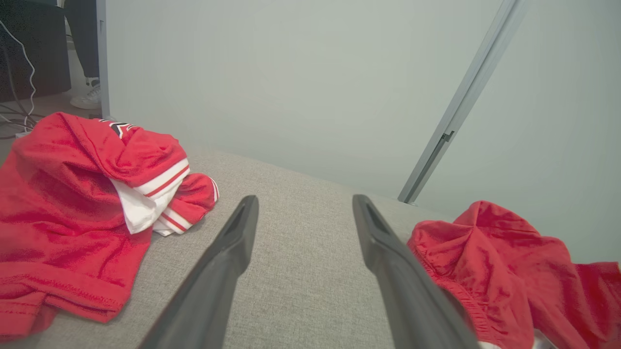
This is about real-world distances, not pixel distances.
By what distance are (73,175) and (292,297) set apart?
206 millimetres

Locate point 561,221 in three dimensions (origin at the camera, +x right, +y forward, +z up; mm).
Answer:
(908, 813, -128)

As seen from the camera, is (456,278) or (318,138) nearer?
(456,278)

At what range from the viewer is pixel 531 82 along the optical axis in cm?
61.9

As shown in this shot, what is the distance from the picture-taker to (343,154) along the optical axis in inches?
28.95

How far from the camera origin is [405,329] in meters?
0.057

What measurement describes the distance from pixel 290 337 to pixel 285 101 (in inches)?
23.69

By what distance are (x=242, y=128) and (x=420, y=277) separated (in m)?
0.711

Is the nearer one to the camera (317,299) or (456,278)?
(317,299)

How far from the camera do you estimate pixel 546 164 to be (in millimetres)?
721

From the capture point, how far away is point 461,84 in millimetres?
632

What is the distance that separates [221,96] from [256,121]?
0.118 metres

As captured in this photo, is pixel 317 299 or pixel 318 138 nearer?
pixel 317 299

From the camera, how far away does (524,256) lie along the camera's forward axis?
0.290m

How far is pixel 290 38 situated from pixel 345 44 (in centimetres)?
14.0

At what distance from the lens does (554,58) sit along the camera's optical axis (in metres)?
0.588

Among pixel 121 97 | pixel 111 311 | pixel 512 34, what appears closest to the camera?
pixel 111 311

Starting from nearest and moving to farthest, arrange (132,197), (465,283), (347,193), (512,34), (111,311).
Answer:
(111,311) → (132,197) → (465,283) → (347,193) → (512,34)

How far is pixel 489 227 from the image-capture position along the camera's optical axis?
310 millimetres

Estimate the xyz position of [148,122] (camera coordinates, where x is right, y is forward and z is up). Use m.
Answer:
(-0.490, 0.707, 0.191)

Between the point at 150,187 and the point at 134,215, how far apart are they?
2.8 centimetres

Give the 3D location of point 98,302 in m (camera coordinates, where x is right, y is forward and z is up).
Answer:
(-0.146, 0.155, -0.080)

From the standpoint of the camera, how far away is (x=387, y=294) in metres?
0.070
